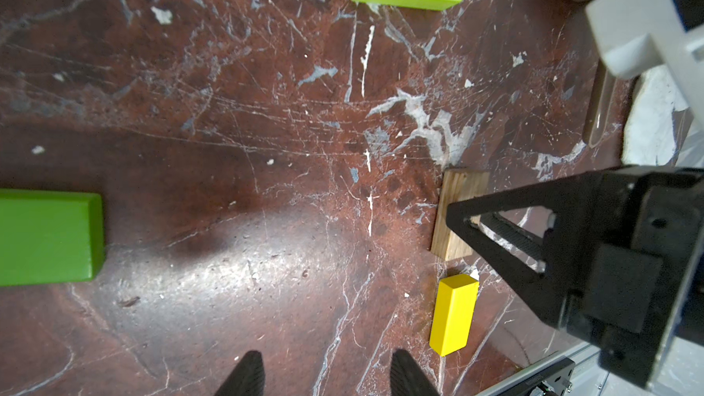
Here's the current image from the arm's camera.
* **three-part gripper move to the dark green block at (28, 236) (centimeters; count left and down and forward as positive):** [+10.1, -4.2, +1.4]
* **camera-to-yellow block at (458, 288) distance (centimeters):** 20.3
* **lateral correction for the yellow block at (458, 288):** right
